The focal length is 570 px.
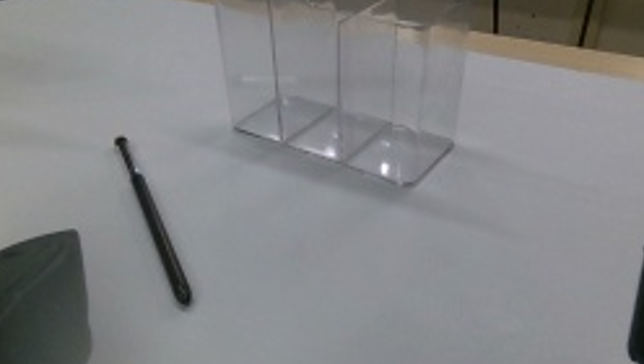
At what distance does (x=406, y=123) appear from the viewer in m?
0.276

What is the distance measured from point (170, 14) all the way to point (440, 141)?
353mm

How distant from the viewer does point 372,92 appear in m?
0.277

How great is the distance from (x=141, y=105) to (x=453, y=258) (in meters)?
0.244

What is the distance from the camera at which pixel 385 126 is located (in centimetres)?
28.2

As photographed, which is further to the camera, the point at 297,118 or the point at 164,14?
the point at 164,14

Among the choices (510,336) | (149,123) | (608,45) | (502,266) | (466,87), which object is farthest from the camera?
(608,45)

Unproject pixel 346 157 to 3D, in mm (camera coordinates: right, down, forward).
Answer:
(13, -13, 307)

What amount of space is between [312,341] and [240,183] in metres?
0.117

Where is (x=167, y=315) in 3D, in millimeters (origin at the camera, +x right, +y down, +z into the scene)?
(-63, 54, 225)

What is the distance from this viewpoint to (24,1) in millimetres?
614

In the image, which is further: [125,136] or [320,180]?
[125,136]

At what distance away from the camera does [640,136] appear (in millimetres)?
330

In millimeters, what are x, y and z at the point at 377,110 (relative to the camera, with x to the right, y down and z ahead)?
(27, -35, 280)

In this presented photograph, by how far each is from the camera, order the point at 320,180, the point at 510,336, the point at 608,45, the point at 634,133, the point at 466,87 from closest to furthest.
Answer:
the point at 510,336 → the point at 320,180 → the point at 634,133 → the point at 466,87 → the point at 608,45

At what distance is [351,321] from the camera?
0.720ft

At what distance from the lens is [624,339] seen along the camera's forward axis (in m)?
0.208

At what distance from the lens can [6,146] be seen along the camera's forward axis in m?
0.345

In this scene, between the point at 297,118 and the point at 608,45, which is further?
the point at 608,45

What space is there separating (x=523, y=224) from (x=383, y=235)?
0.066m

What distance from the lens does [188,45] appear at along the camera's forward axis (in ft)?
1.577

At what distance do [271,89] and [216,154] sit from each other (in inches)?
1.97

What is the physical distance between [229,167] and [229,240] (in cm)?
6.5
